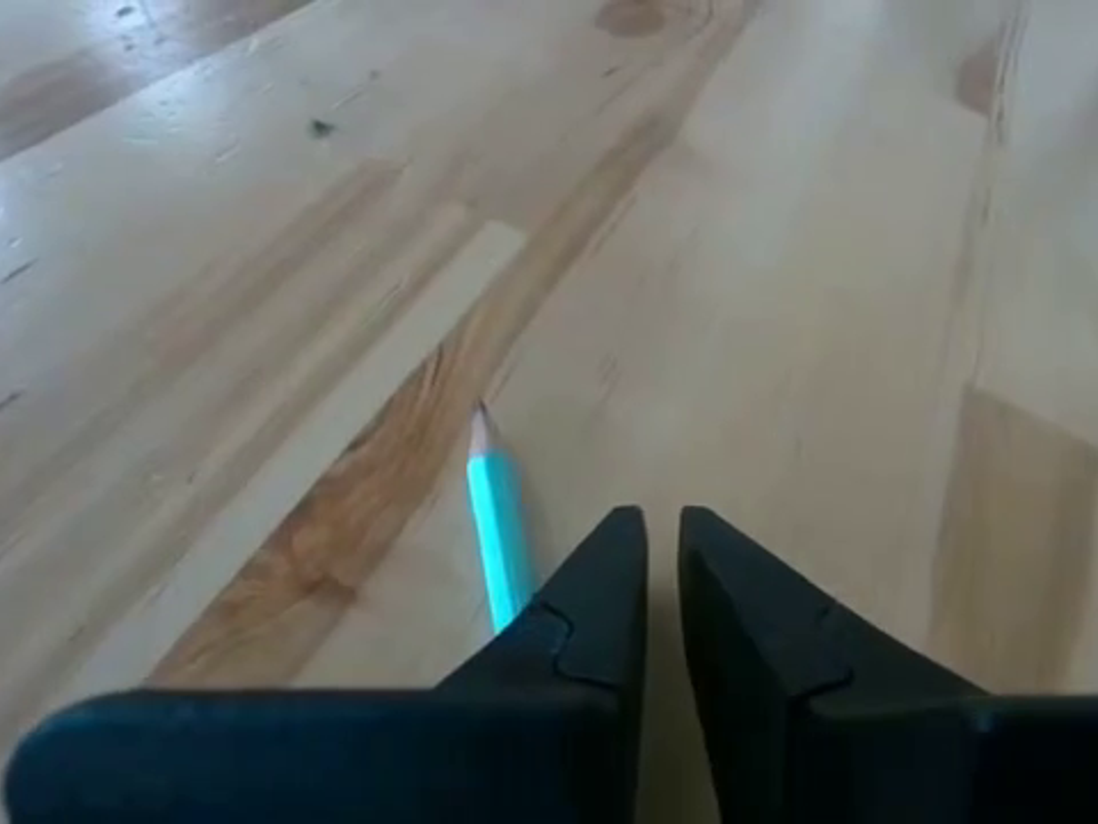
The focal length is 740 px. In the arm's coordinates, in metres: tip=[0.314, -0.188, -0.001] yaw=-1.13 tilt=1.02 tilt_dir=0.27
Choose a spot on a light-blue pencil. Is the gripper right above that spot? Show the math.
Light-blue pencil: at (490, 516)
Spot straight below the gripper: (657, 561)
Gap right in the image ≈ -0.026 m
Gap up in the image ≈ 0.003 m
Image right, in the arm's axes = (cos(yaw), sin(yaw)) = (cos(-1.13), sin(-1.13)) = (0.427, -0.904)
Image up, in the arm's axes = (-sin(yaw), cos(yaw)) = (0.904, 0.427)
Move = gap right × image right + gap up × image up = -0.026 × (0.427, -0.904) + 0.003 × (0.904, 0.427) = (-0.008, 0.025) m
Goal = tip + move = (0.314, -0.188) + (-0.008, 0.025) = (0.306, -0.163) m
Distance to move = √((-0.008)² + 0.025²) = 0.026 m
Lined up (within 0.02 m)? 0.026 ≥ 0.02, so no
